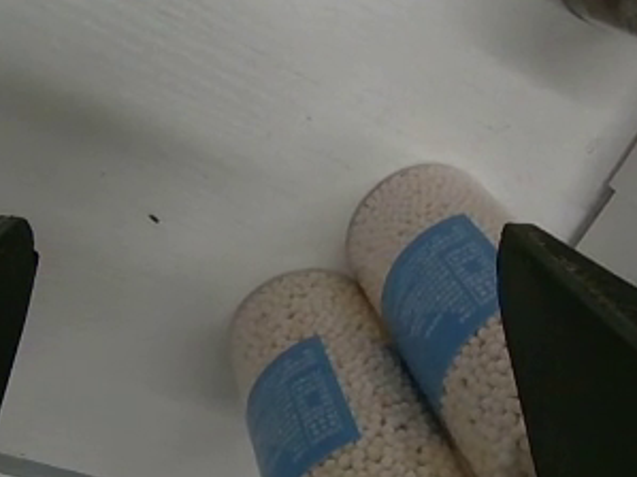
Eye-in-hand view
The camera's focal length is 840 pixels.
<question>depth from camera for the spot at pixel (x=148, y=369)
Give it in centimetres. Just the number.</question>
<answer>31.9</answer>
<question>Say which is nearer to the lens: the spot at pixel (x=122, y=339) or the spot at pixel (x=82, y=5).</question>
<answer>spot at pixel (x=82, y=5)</answer>
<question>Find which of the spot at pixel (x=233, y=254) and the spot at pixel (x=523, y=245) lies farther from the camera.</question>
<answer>spot at pixel (x=233, y=254)</answer>
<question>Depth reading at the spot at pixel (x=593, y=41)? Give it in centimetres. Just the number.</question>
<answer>30.2</answer>
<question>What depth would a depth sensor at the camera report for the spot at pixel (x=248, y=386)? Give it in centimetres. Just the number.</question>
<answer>28.9</answer>
